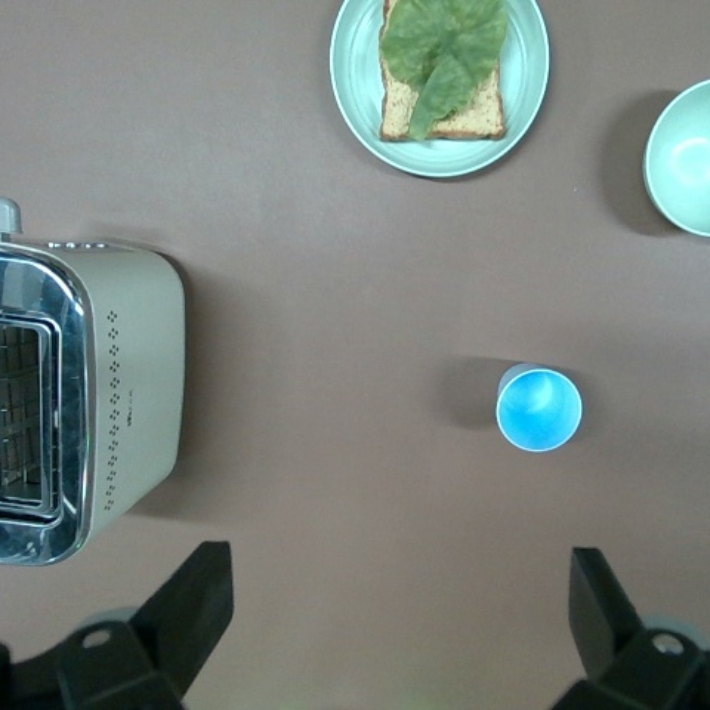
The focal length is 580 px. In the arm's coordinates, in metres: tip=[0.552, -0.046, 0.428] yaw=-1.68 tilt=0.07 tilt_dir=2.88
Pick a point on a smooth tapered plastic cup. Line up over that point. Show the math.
Smooth tapered plastic cup: pixel (537, 403)
Spot straight below the gripper: (432, 357)
Error right in the picture ≈ 0.106 m
Error up in the picture ≈ -0.047 m
Picture right, in the arm's axes = (cos(yaw), sin(yaw)) = (cos(-1.68), sin(-1.68)) = (-0.109, -0.994)
Picture up, in the arm's axes = (-sin(yaw), cos(yaw)) = (0.994, -0.109)
Move = error right × picture right + error up × picture up = 0.106 × (-0.109, -0.994) + (-0.047) × (0.994, -0.109) = (-0.058, -0.100) m
Goal = tip + move = (0.552, -0.046) + (-0.058, -0.100) = (0.494, -0.146) m
Distance to move = √((-0.058)² + (-0.100)²) = 0.116 m
Lined up before moving (within 0.02 m)? 0.116 ≥ 0.02, so no
